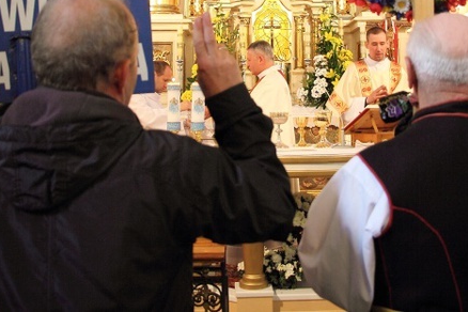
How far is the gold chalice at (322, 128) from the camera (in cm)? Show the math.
Edges: (322, 109), (324, 146)
Physical size ≈ 29.0 cm
Size in pixels = sqrt((324 - 322)^2 + (146 - 109)^2) = 37 px
Focal length ≈ 770 px
Distance from the camera = focal length * physical size / size in pixels = 770 * 29.0 / 37 = 603.5 cm
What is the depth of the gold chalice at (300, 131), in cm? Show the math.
Edges: (300, 116), (300, 146)
Physical size ≈ 25.5 cm
Size in pixels = 146 - 116 = 30 px
Distance from the camera = focal length * physical size / size in pixels = 770 * 25.5 / 30 = 654.5 cm
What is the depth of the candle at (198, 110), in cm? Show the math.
Edges: (197, 82), (197, 131)
Physical size ≈ 35.0 cm
Size in pixels = 131 - 82 = 49 px
Distance from the camera = focal length * physical size / size in pixels = 770 * 35.0 / 49 = 550.0 cm
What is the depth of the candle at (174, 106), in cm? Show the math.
Edges: (172, 79), (172, 132)
Physical size ≈ 39.3 cm
Size in pixels = 132 - 79 = 53 px
Distance from the camera = focal length * physical size / size in pixels = 770 * 39.3 / 53 = 571.0 cm
